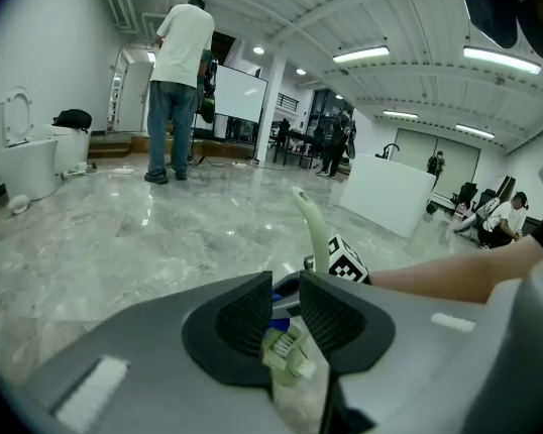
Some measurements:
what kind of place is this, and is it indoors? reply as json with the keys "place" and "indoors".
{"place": "large open room with people working", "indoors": true}

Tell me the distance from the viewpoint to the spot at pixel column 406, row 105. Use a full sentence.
The distance from the camera to the spot at pixel column 406, row 105 is 2.82 m.

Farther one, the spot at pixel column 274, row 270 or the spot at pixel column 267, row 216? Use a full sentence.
Of the spot at pixel column 274, row 270 and the spot at pixel column 267, row 216, the more remote from the camera is the spot at pixel column 267, row 216.

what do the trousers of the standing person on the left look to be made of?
they look like they're made of denim.

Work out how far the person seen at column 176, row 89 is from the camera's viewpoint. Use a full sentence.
The estimated depth of the person seen at column 176, row 89 from the camera is 0.85 m.

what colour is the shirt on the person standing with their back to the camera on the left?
their shirt is white.

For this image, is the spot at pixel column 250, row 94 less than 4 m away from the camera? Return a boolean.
true

